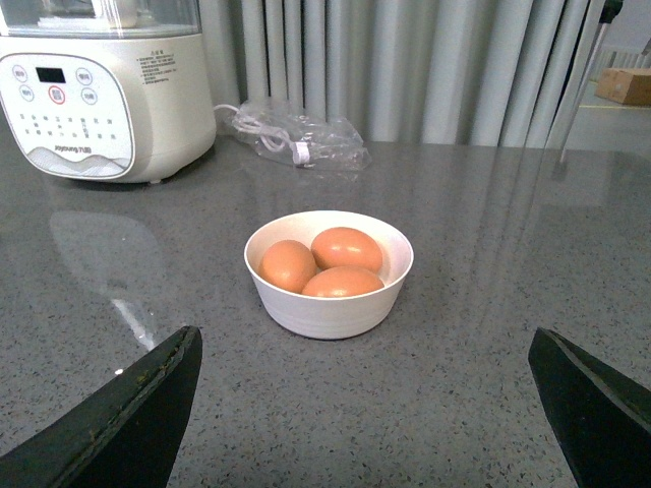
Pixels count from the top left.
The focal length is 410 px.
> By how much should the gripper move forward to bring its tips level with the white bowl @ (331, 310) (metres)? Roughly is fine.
0.12 metres forward.
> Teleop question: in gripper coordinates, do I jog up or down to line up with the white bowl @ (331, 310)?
Down.
